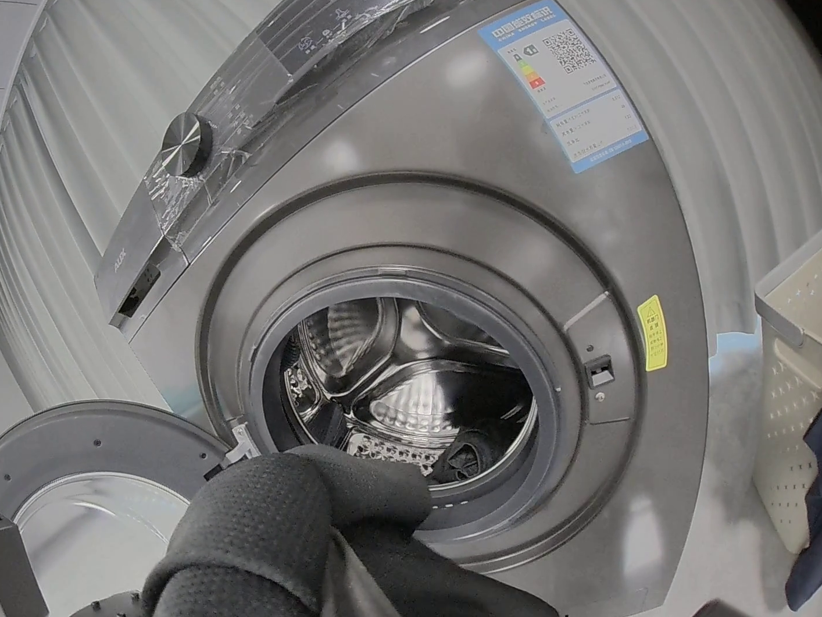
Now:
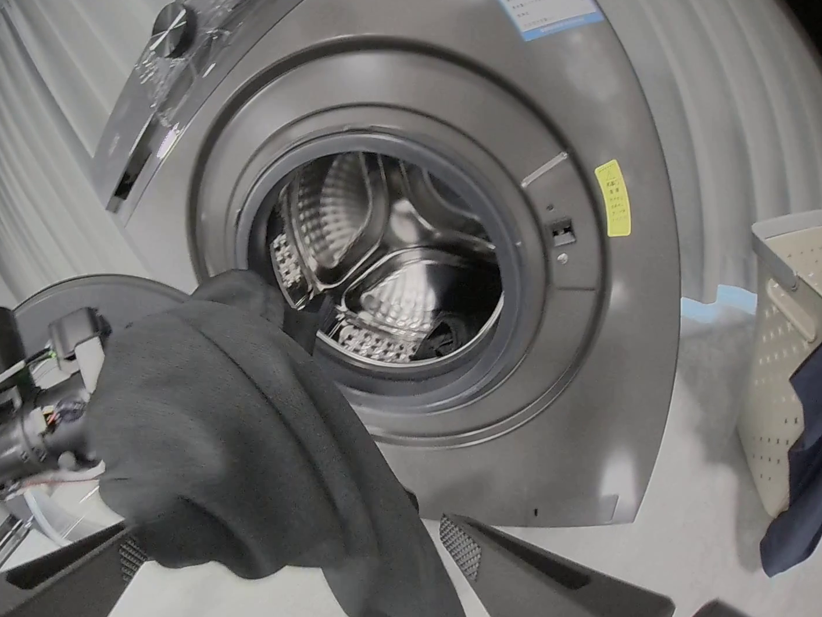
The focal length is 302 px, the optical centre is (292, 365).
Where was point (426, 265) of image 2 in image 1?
[437, 373]
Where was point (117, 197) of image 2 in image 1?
[122, 313]
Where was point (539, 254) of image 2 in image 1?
[576, 394]
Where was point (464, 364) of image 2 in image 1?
[492, 491]
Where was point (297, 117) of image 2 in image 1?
[320, 255]
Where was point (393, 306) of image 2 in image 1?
[403, 413]
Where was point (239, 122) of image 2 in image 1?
[255, 255]
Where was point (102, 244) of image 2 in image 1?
[104, 335]
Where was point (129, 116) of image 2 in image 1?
[138, 230]
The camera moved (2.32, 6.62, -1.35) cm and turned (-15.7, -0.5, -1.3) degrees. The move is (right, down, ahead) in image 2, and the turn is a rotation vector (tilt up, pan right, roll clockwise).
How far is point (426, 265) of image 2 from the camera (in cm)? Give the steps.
In image 1: (437, 373)
Lens distortion: too large to triangulate
Depth by eye: about 52.3 cm
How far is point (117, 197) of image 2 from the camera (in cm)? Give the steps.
In image 1: (122, 313)
Lens distortion: too large to triangulate
Depth by eye: about 37.2 cm
